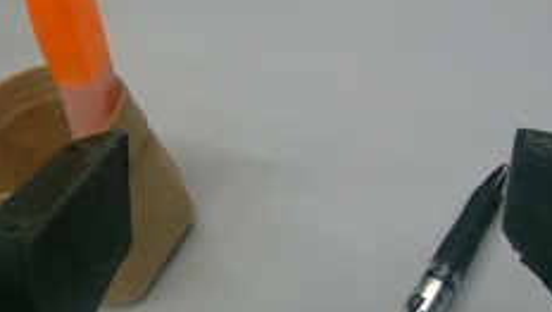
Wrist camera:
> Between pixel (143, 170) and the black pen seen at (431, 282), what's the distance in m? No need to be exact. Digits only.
0.11
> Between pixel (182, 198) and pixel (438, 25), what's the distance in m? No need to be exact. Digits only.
0.17
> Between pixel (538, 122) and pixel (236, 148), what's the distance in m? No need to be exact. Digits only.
0.14
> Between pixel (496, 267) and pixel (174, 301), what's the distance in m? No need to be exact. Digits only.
0.12
